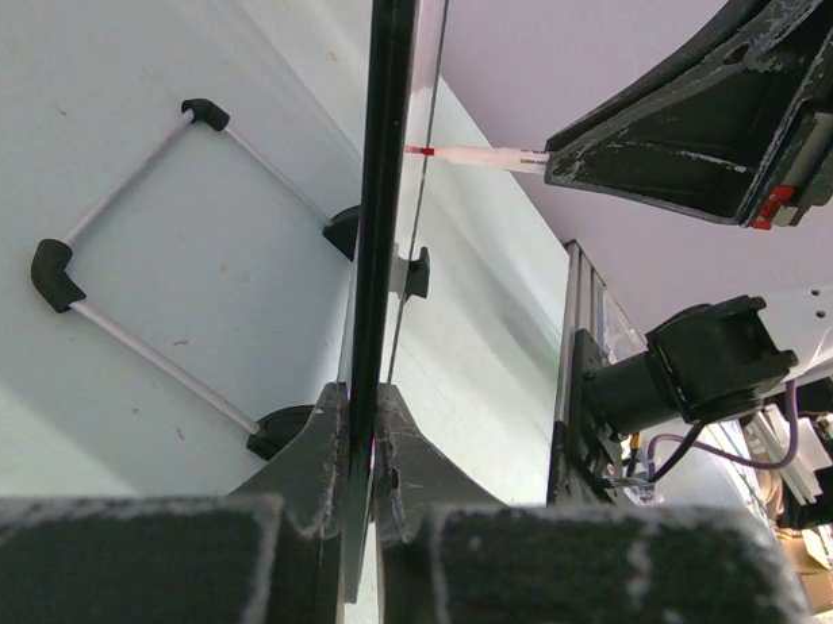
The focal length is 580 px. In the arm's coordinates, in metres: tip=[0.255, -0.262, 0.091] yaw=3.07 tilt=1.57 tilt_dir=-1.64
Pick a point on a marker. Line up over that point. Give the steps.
Marker: pixel (522, 161)
Spot straight below the gripper: (177, 503)
Gap right in the image ≈ 0.068 m
Gap up in the image ≈ 0.143 m
Image right, in the arm's axes = (cos(yaw), sin(yaw)) = (cos(3.07), sin(3.07)) = (-0.997, 0.072)
Image up, in the arm's axes = (-sin(yaw), cos(yaw)) = (-0.072, -0.997)
Move = gap right · image right + gap up · image up = 0.068 · (-0.997, 0.072) + 0.143 · (-0.072, -0.997) = (-0.078, -0.138) m
Goal = tip + move = (0.255, -0.262) + (-0.078, -0.138) = (0.177, -0.400) m
Length of the move = √((-0.078)² + (-0.138)²) = 0.159 m
Lined up before moving (within 0.02 m)? 0.159 ≥ 0.02, so no
